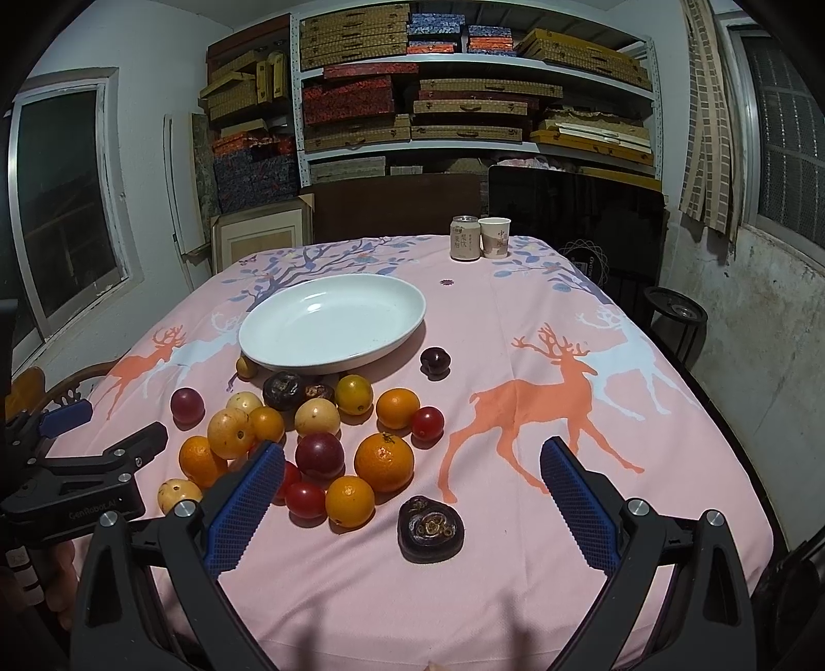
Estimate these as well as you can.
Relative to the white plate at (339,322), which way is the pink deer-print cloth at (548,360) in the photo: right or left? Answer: Right
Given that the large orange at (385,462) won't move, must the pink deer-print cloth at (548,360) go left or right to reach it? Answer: Left
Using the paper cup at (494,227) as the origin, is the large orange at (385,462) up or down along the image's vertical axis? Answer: Down
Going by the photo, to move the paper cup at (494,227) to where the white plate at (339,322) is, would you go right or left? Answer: Left
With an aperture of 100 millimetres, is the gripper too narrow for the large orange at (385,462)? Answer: No
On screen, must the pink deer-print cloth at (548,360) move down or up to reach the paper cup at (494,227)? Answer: Up
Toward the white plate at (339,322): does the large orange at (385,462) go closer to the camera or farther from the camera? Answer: Farther
